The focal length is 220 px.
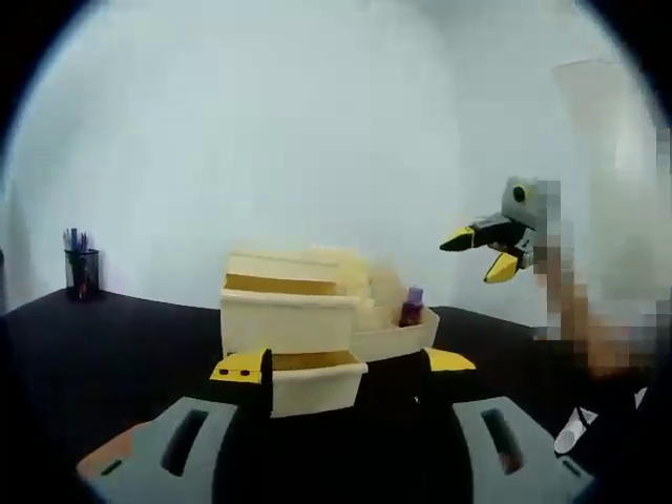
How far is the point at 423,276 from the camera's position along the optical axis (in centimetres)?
66.1

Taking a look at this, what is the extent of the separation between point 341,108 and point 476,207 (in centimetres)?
55.5

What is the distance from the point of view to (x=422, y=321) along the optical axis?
377mm

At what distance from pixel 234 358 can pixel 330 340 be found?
0.411 feet

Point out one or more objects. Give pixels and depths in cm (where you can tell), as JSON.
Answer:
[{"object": "tray-like drawer", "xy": [394, 338], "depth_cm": 31.4}, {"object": "bottom drawer", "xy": [315, 380], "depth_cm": 16.7}, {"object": "dark tabletop", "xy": [116, 347]}, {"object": "pen holder", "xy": [82, 271]}, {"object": "small purple cosmetic bottle", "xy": [411, 308], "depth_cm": 36.7}]

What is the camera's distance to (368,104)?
1.752ft

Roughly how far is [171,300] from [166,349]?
205 mm

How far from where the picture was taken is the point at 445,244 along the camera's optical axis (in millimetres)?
265

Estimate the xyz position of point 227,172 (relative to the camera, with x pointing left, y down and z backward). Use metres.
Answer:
(0.240, -0.167, -0.406)

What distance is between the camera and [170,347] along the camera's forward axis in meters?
0.218

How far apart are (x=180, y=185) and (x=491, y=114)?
3.288 ft

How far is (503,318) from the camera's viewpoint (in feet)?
1.805

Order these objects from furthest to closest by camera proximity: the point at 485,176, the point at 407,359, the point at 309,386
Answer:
the point at 485,176
the point at 407,359
the point at 309,386

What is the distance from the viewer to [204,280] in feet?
1.314

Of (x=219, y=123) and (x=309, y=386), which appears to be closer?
(x=309, y=386)

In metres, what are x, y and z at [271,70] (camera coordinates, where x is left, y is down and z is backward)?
(0.180, -0.468, -0.413)

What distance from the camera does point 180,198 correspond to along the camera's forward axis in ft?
1.205

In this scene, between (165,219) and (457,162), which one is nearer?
(165,219)
